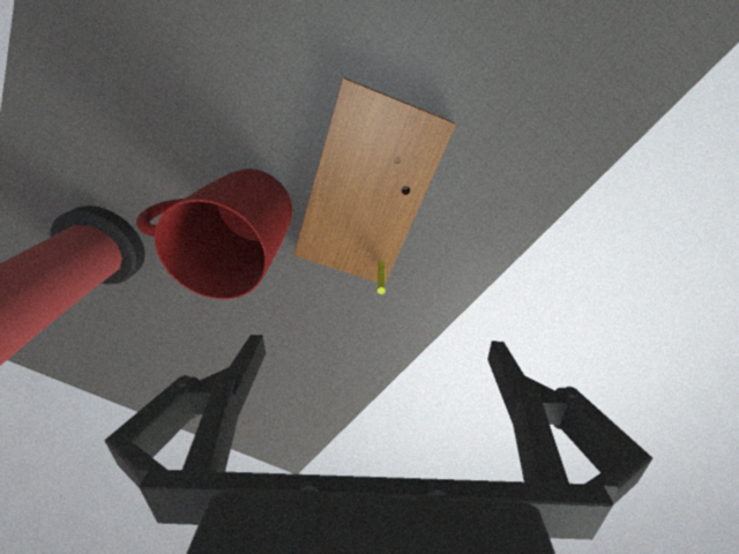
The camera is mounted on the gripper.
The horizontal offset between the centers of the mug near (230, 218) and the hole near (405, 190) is 6.3 inches.
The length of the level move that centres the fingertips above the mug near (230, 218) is 5.2 inches.
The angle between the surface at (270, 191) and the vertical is 3 degrees.
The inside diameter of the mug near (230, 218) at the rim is 3.3 inches.
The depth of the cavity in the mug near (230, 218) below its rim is 4.3 inches.
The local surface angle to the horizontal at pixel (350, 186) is 0 degrees.
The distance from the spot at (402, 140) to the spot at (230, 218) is 7.8 inches.
